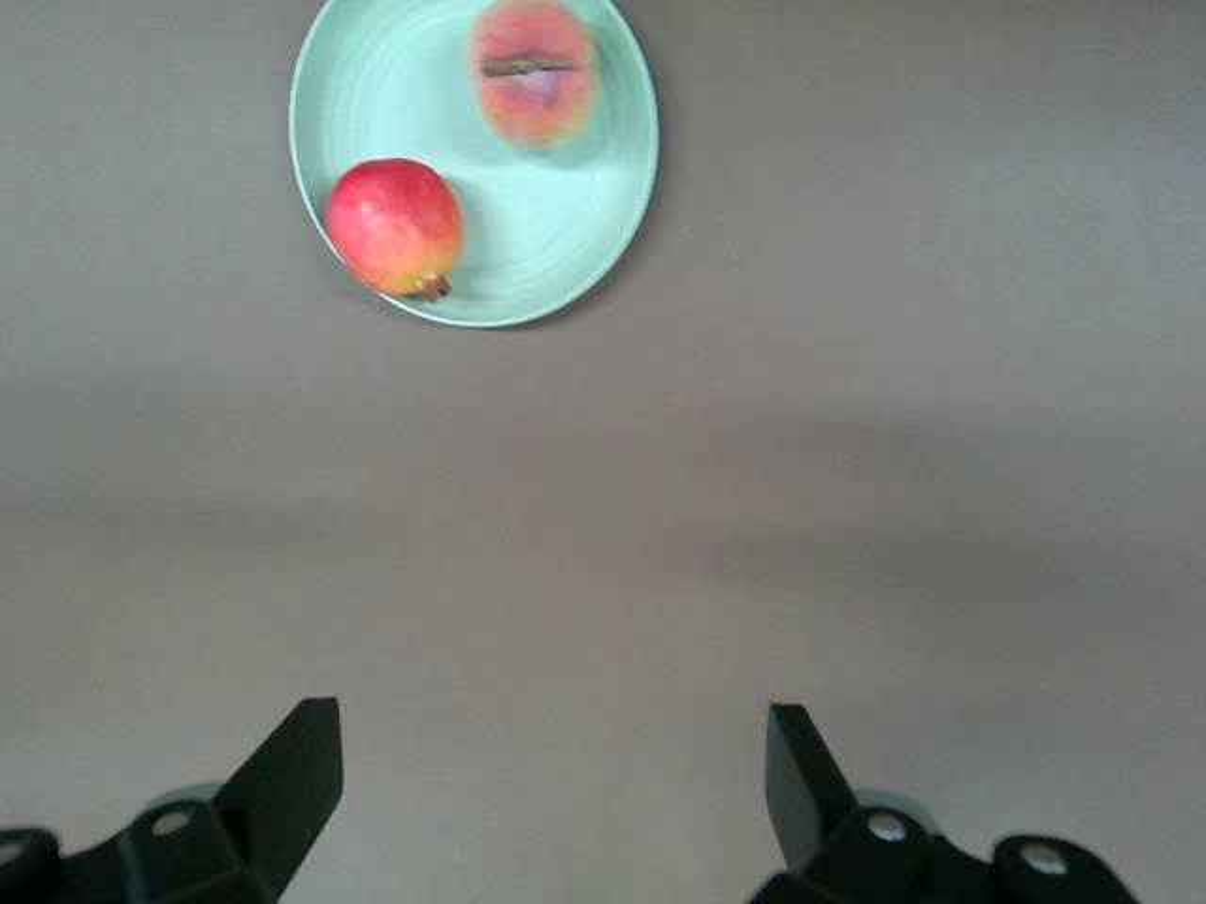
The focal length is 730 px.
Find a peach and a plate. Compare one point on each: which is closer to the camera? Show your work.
Peach: at (534, 70), depth ≈ 39.5 cm
Plate: at (383, 89), depth ≈ 46.3 cm
Compare the depths: 39.5 < 46.3
Closer: peach
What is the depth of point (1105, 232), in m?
0.47
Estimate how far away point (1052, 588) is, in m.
0.53
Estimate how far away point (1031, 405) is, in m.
0.50
